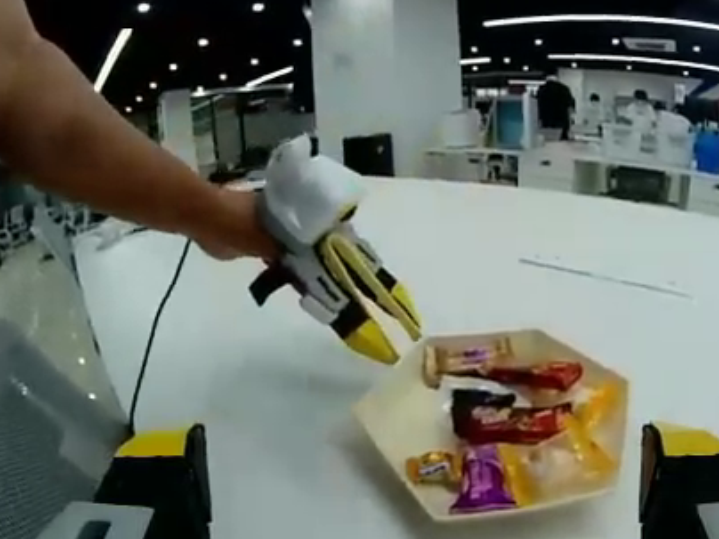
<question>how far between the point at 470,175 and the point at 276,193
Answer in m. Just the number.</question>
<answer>2.891</answer>
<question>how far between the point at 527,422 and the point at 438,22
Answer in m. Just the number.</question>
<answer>3.604</answer>
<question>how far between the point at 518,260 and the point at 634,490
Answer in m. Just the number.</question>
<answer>0.450</answer>
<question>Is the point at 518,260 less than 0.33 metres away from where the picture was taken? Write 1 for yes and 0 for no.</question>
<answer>0</answer>
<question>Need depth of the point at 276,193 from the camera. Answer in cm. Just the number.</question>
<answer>28.9</answer>
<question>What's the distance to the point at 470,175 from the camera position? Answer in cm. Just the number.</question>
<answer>291.9</answer>
